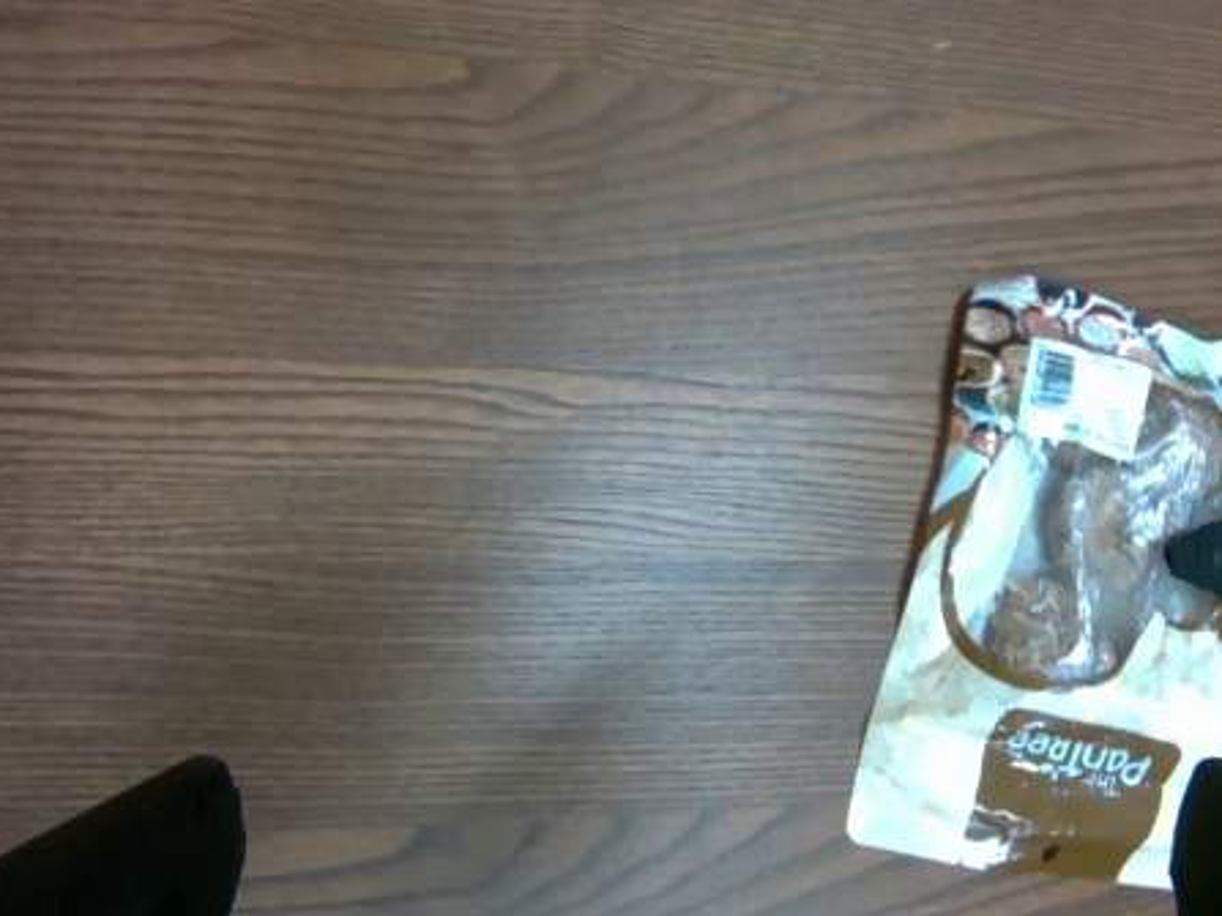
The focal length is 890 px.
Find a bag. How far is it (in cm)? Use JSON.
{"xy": [1059, 657], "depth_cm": 34.6}
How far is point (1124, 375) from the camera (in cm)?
35.7
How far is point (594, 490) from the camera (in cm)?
33.1
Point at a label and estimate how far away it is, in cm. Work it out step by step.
Location: (1086, 403)
Edge pixels: (1022, 385), (1145, 414)
Span in pixels = sqrt((1145 - 1022)^2 + (414 - 385)^2) = 126 px
Actual span: about 5.1 cm
Distance = focal length * actual span / span in pixels = 890 * 5.1 / 126 = 36.0 cm
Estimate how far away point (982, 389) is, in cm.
35.7
